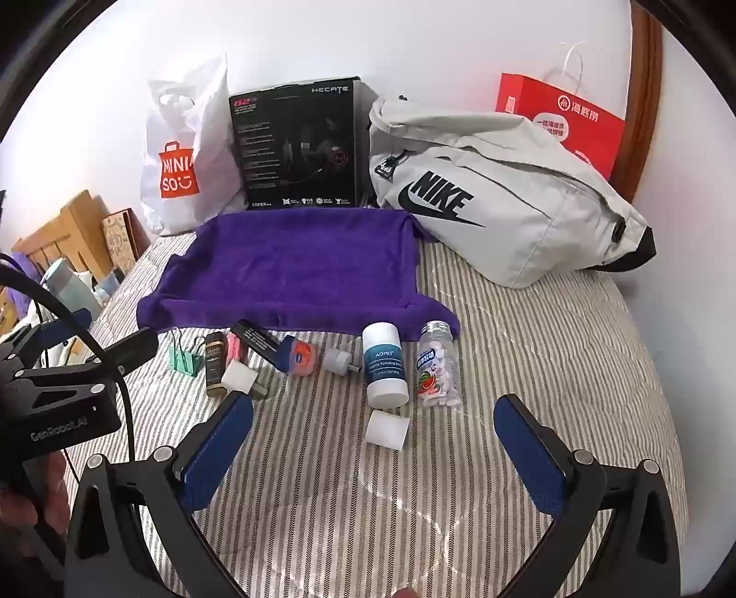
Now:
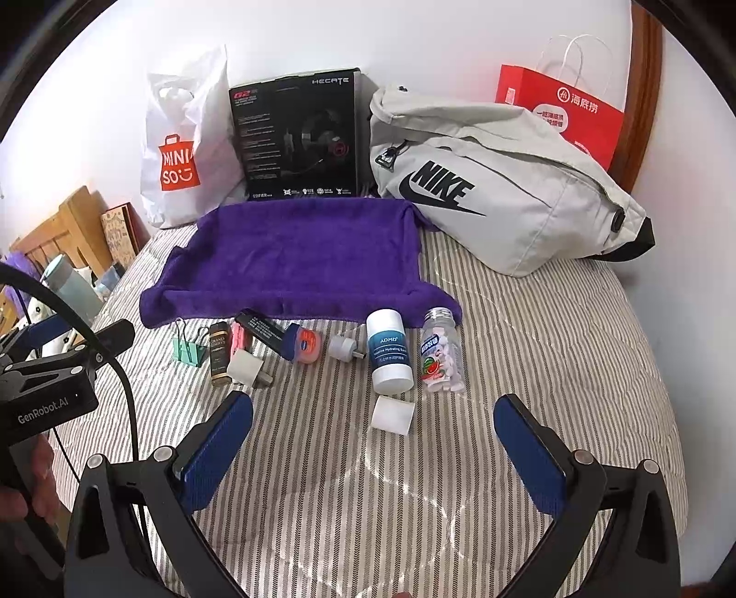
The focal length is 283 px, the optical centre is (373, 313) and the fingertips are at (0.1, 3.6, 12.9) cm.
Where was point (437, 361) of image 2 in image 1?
[433, 376]
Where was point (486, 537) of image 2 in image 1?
[481, 552]
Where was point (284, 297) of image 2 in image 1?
[280, 309]
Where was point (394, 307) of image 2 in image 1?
[390, 320]
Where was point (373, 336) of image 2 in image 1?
[368, 350]
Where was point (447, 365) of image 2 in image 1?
[443, 380]
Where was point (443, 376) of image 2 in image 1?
[439, 391]
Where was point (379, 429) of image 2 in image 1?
[373, 443]
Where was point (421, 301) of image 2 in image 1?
[417, 314]
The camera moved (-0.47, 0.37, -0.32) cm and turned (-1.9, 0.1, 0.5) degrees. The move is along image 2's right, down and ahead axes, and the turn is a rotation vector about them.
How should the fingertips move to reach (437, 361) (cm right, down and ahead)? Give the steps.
Same point in image 1: (433, 376)
Lens distortion: small
With the camera's turn undone = (433, 376) rotated by (1.9, -0.1, -0.5) degrees = (433, 366)
Parallax in y = 366 - 361 = 5 px, too small to triangulate
Depth by eye ≈ 23.9 cm
Right of the camera ≈ 5.6 cm
Down from the camera ≈ 4.2 cm
From the fingertips = (right, down, depth) - fingertips = (5.6, 4.2, 23.9) - (0.1, 3.6, 12.9) = (5.5, 0.6, 11.0) cm
Would the fingertips close on that exact spot? no
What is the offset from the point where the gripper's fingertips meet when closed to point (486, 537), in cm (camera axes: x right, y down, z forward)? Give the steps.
Same point in image 1: (481, 552)
Lens distortion: too large to triangulate
Depth by eye ≈ 16.2 cm
Right of the camera ≈ 9.2 cm
Down from the camera ≈ 18.2 cm
From the fingertips = (right, down, depth) - fingertips = (9.2, 18.2, 16.2) - (0.1, 3.6, 12.9) = (9.1, 14.6, 3.3) cm
Would the fingertips close on that exact spot? no
